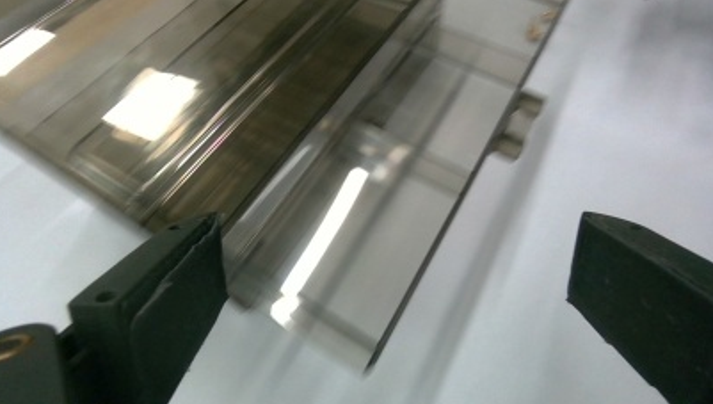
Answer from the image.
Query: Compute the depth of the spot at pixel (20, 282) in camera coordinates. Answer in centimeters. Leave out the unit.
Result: 22.6
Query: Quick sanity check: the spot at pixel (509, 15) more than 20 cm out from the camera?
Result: Yes
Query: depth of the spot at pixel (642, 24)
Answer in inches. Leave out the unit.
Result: 11.9
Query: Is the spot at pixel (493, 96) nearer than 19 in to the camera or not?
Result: Yes
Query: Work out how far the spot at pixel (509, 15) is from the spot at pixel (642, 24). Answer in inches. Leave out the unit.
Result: 4.0
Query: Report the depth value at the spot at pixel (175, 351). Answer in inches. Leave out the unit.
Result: 2.8
